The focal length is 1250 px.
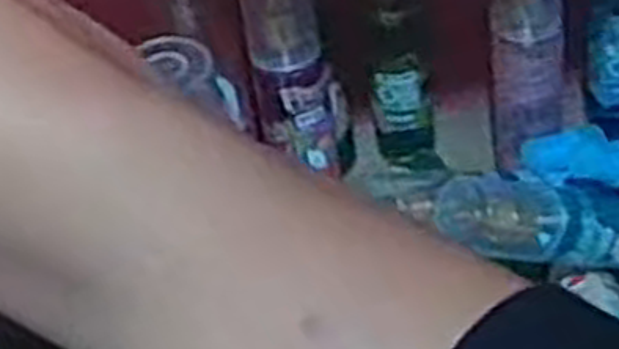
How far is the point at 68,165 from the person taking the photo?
0.260 meters

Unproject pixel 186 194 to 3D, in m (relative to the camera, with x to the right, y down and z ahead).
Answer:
(-0.025, 0.004, 0.263)

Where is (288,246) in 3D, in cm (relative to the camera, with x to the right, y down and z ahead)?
(-0.4, 1.5, 26.5)

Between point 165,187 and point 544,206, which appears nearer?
point 165,187

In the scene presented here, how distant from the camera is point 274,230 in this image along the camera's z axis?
266mm

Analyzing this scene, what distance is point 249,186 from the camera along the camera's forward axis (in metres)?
0.272

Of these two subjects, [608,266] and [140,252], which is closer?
[140,252]

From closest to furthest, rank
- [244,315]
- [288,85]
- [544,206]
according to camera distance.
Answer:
[244,315]
[544,206]
[288,85]

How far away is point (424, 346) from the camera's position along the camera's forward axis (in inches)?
9.93

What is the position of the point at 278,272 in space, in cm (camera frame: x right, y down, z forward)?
(-0.6, 2.0, 26.0)

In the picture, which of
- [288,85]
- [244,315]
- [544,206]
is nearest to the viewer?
[244,315]

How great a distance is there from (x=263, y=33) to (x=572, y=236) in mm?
177

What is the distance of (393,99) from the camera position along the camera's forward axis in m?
0.687

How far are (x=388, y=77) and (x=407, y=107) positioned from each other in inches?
0.83

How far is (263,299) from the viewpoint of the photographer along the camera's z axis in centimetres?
25.8

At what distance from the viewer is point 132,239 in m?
0.262

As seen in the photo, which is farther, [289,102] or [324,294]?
[289,102]

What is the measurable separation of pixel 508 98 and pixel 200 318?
39.7 centimetres

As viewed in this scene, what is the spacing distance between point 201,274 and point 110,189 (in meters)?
0.025

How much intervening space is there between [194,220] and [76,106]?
1.31 inches

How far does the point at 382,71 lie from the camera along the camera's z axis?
0.677 m

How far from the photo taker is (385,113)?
2.274 feet
